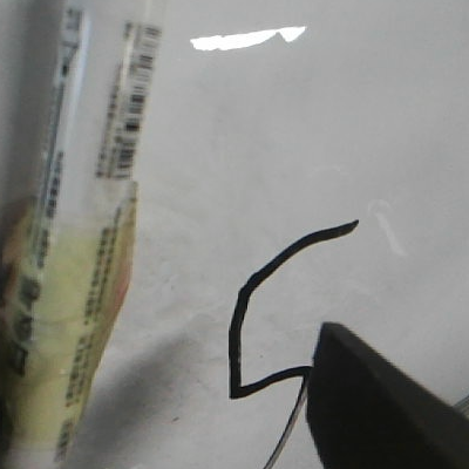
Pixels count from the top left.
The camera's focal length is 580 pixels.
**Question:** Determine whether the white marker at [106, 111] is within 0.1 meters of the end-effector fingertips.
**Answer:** Yep

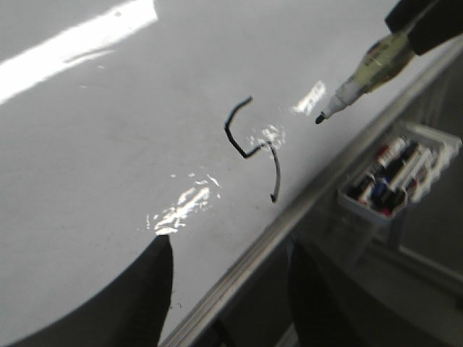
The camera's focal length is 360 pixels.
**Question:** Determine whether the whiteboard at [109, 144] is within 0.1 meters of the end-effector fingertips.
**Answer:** Nope

